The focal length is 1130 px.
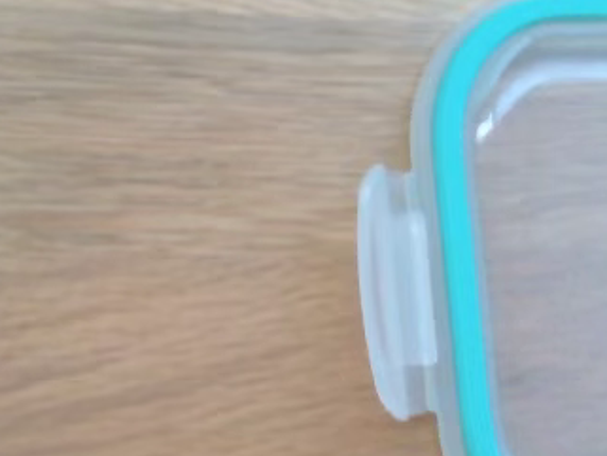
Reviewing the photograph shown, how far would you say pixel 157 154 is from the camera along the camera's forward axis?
0.231 meters

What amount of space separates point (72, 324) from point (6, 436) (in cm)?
2.5

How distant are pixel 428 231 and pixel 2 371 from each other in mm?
93

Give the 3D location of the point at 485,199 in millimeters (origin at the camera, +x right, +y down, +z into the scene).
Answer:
(40, -6, 254)

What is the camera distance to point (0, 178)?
0.219 metres

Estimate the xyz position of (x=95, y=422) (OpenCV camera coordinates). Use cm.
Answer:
(-4.1, 3.8, 21.9)

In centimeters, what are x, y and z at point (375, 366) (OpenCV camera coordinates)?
(1.5, 2.9, 23.9)

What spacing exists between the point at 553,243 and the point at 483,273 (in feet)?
0.063

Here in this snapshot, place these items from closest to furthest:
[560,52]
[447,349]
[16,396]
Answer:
[16,396], [447,349], [560,52]

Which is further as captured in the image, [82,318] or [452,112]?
[452,112]

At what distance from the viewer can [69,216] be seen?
0.223m

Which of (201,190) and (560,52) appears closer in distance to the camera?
(201,190)

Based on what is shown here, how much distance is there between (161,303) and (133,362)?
0.013m

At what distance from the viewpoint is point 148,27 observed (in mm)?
234

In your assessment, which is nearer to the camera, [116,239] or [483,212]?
[116,239]

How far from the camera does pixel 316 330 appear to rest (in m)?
0.237

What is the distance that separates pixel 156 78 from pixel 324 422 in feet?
0.260

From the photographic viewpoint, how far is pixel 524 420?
250 mm

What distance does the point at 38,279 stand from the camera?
0.219m

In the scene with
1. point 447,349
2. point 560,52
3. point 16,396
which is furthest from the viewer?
point 560,52

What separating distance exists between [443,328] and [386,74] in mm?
57

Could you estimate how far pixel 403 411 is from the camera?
9.37 inches

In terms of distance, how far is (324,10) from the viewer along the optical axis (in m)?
0.247
